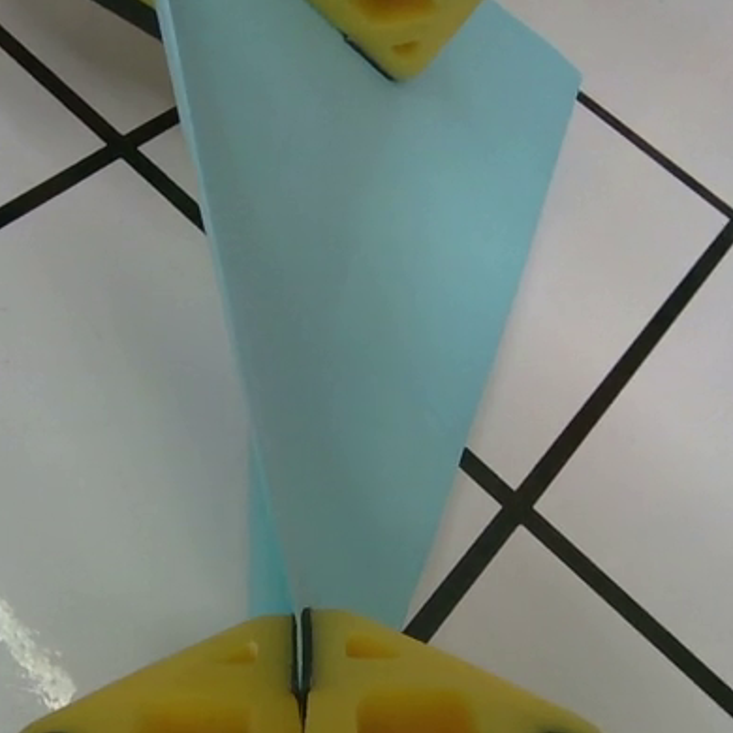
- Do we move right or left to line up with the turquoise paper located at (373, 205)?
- Right.
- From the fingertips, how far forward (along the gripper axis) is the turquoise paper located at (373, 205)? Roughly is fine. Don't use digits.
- Three inches.
